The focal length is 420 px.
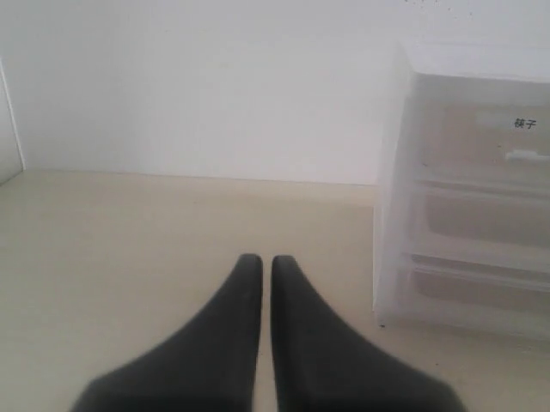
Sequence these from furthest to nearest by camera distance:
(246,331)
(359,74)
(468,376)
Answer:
(359,74) > (468,376) > (246,331)

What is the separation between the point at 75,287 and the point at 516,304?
434 millimetres

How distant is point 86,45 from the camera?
63.8 centimetres

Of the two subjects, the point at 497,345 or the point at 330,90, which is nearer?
the point at 497,345

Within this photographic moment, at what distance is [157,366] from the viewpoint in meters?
0.061

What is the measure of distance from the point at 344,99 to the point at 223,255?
29.4cm

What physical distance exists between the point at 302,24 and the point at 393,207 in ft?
1.107

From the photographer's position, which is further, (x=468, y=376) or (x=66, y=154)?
(x=66, y=154)

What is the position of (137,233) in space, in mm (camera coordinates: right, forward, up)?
(-177, 552, -61)

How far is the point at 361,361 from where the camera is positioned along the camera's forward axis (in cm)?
6.4

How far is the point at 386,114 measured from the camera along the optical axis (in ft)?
2.054

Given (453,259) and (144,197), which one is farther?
(144,197)

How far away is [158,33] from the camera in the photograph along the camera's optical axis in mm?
620

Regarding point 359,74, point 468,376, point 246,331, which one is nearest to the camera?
point 246,331

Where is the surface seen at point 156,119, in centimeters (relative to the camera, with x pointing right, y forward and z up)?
(-18.7, 68.0, 10.8)

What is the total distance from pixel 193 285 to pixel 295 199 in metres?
0.237

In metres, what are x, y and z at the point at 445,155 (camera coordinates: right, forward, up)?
(0.136, 0.335, 0.025)

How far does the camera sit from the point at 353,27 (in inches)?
22.89

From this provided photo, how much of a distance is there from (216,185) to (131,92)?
0.197 meters

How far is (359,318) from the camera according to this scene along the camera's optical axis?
1.347 feet

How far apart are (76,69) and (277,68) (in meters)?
0.312

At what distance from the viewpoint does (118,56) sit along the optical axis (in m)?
0.641

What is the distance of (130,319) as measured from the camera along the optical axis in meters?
0.409
